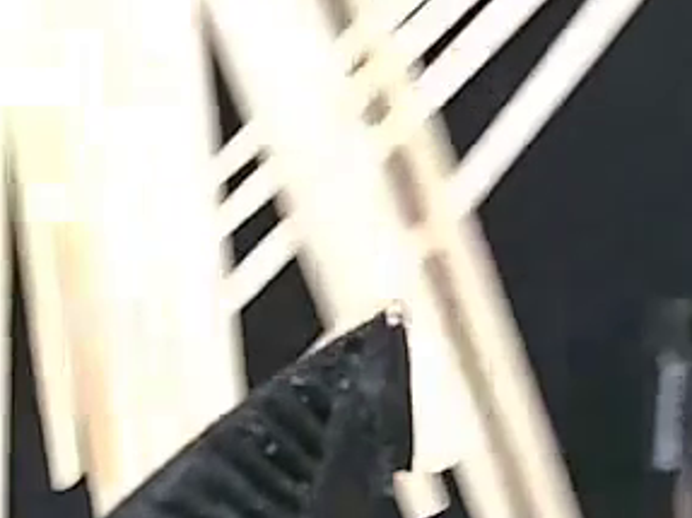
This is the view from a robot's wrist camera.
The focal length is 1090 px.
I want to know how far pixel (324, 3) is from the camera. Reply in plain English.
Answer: In camera coordinates, pixel (324, 3) has a depth of 18.1 cm.
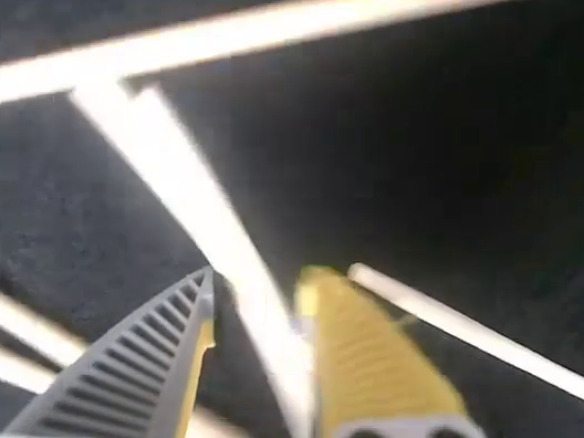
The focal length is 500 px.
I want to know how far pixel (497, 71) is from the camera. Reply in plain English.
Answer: In camera coordinates, pixel (497, 71) has a depth of 8.9 cm.
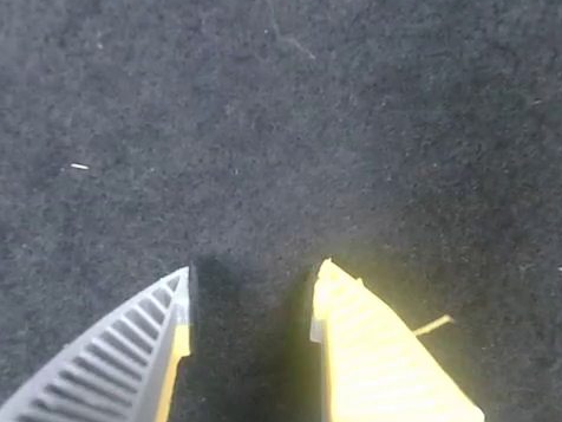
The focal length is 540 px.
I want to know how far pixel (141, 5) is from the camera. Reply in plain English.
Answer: In camera coordinates, pixel (141, 5) has a depth of 10.6 cm.
